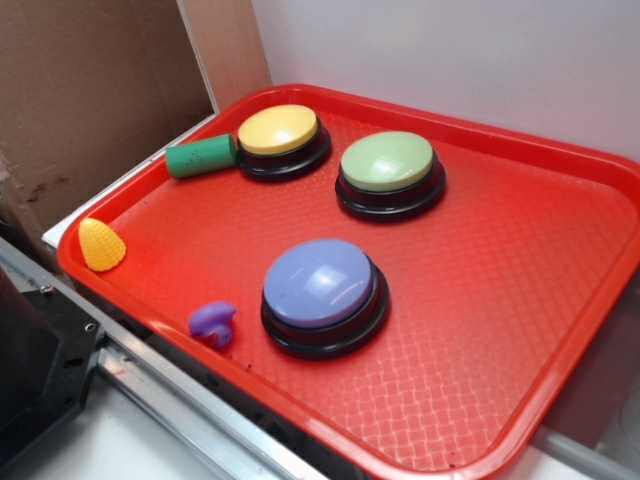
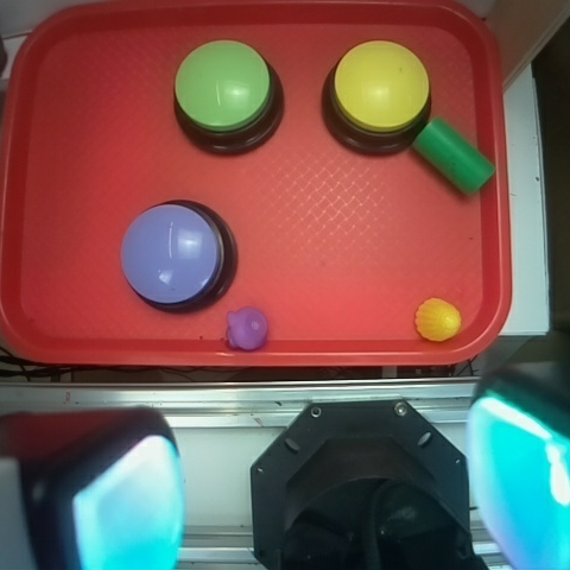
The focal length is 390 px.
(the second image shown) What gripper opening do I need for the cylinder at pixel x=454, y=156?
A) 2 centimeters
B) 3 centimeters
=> B
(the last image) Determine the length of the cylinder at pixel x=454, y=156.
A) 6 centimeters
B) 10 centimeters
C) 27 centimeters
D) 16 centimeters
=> A
